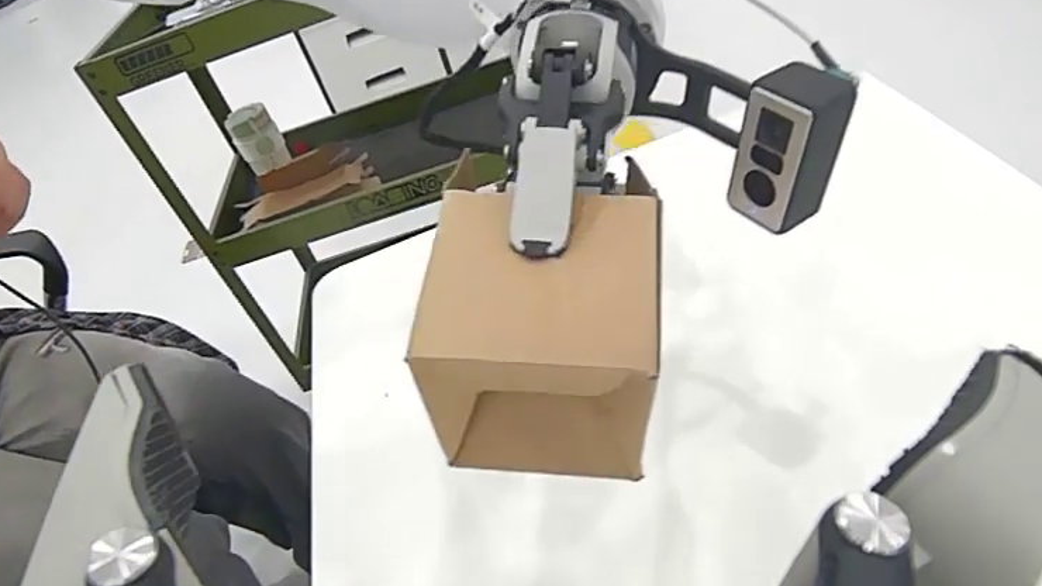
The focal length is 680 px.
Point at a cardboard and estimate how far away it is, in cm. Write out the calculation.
Pixel: (531, 364)
Edges: (416, 319), (659, 319)
Span in the image = 659 - 416 = 243 px
True span ≈ 8.0 cm
Depth = focal length × true span / span in the image = 680 × 8.0 / 243 = 22.4 cm
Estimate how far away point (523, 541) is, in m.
0.43
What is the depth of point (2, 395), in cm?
73.0
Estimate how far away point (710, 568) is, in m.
0.38
